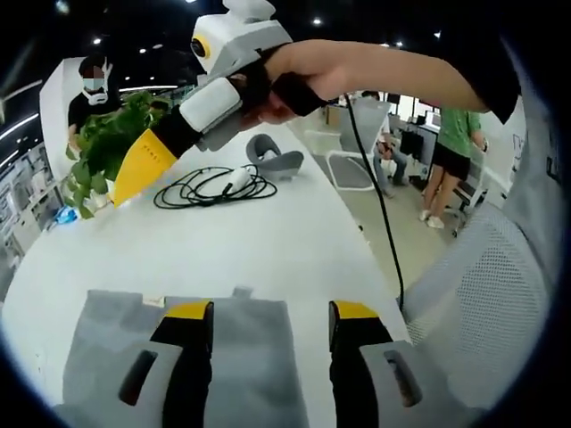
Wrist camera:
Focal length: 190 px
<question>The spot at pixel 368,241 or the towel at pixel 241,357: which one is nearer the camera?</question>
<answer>the towel at pixel 241,357</answer>
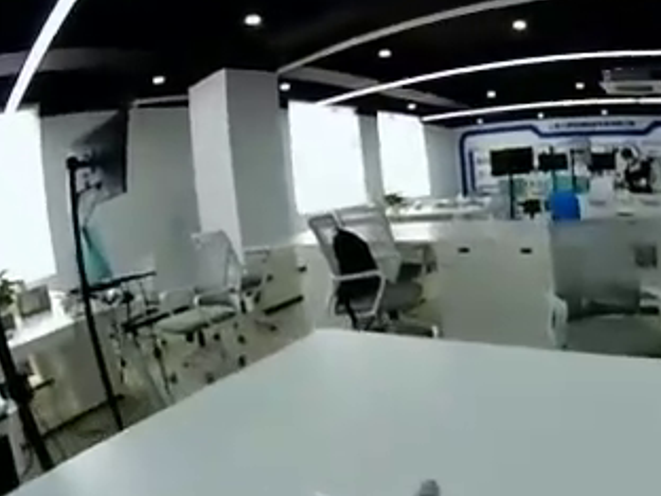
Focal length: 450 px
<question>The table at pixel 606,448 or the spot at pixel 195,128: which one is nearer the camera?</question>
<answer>the table at pixel 606,448</answer>
